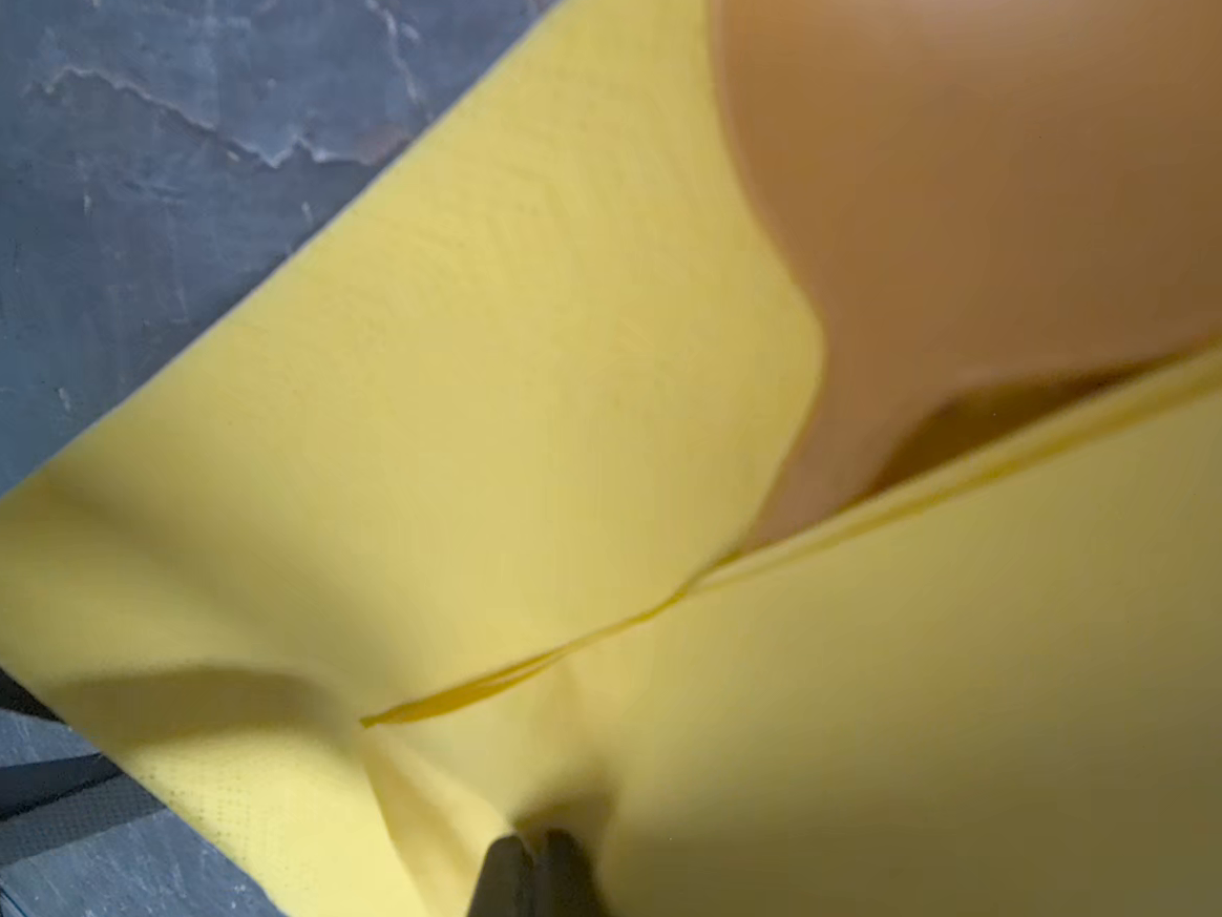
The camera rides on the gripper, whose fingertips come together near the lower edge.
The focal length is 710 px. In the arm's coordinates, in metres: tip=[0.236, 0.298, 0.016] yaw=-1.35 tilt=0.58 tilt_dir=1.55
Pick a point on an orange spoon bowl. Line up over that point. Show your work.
Orange spoon bowl: pixel (1074, 131)
Spot straight below the gripper: (535, 877)
Offset right in the picture ≈ 0.042 m
Offset up in the picture ≈ 0.084 m
Picture right, in the arm's axes = (cos(yaw), sin(yaw)) = (cos(-1.35), sin(-1.35)) = (0.219, -0.976)
Picture up, in the arm's axes = (-sin(yaw), cos(yaw)) = (0.976, 0.219)
Move = offset right × picture right + offset up × picture up = 0.042 × (0.219, -0.976) + 0.084 × (0.976, 0.219) = (0.091, -0.023) m
Target = tip + move = (0.236, 0.298) + (0.091, -0.023) = (0.327, 0.275) m
Length of the move = √(0.091² + (-0.023)²) = 0.094 m
Lined up already (within 0.02 m)? 0.094 ≥ 0.02, so no
